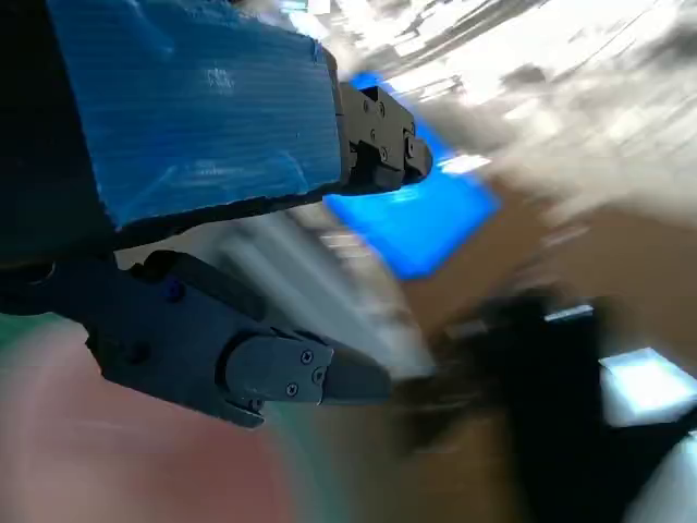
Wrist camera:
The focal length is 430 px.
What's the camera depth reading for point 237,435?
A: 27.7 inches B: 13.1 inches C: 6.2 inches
B: 13.1 inches
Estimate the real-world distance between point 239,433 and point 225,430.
0.4 inches
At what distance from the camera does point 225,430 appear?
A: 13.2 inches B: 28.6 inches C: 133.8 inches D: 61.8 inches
A: 13.2 inches
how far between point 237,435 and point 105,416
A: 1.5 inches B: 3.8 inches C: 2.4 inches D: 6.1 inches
B: 3.8 inches
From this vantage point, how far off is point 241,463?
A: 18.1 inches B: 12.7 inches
B: 12.7 inches
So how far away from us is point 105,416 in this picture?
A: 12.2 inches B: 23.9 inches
A: 12.2 inches
